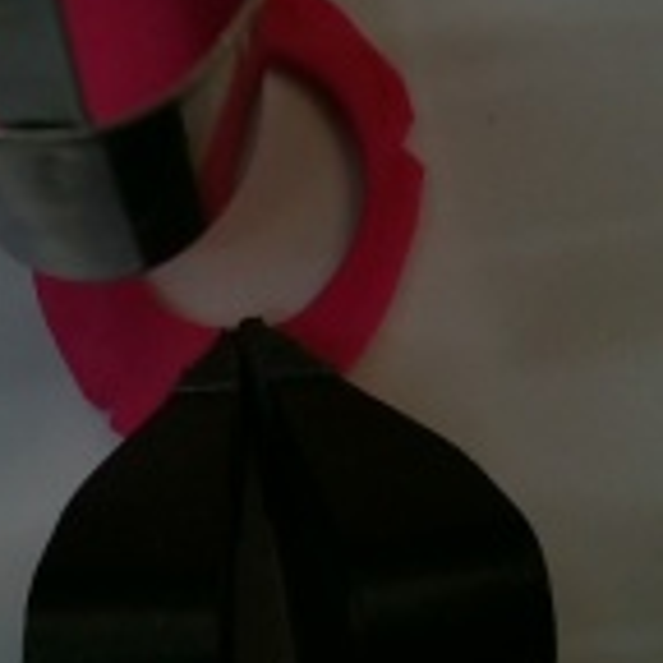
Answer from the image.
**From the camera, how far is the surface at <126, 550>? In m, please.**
0.076 m.

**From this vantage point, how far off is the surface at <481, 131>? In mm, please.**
177 mm.

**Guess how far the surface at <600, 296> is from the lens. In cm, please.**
16.8 cm.

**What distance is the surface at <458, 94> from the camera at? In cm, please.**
17.9 cm.

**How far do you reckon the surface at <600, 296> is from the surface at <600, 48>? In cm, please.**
4.9 cm.

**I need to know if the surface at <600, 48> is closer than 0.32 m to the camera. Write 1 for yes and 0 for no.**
1

